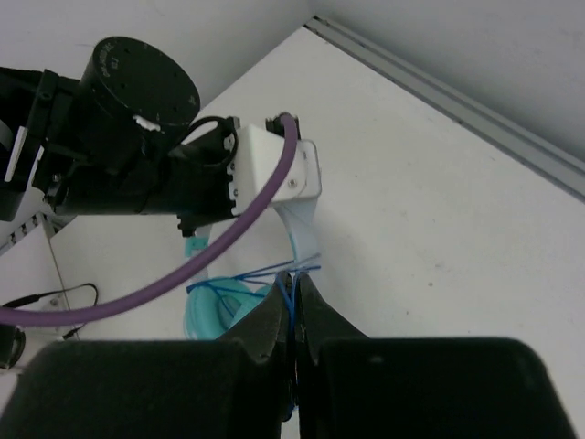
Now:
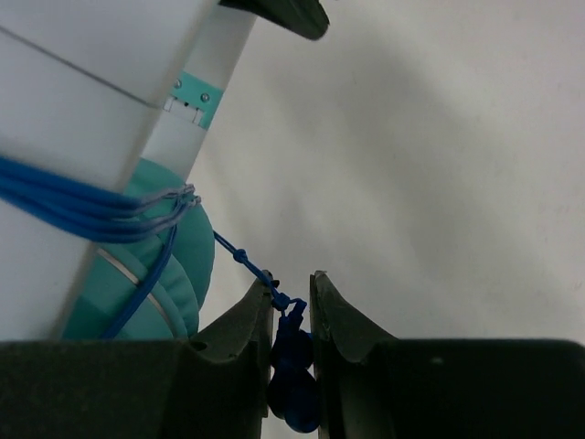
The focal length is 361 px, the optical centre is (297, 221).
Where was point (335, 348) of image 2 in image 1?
on the gripper
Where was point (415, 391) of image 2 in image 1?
on the gripper
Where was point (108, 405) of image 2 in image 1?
on the gripper
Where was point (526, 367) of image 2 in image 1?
on the gripper
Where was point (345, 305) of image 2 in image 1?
on the gripper
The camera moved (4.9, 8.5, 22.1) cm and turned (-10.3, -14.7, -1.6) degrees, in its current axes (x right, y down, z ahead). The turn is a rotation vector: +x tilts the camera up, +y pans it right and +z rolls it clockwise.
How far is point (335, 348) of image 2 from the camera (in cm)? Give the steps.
In image 1: it moves with the camera, so can't triangulate
Depth by eye ≈ 7.0 cm
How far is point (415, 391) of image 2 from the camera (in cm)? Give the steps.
In image 1: it moves with the camera, so can't triangulate
Depth by eye ≈ 3.4 cm
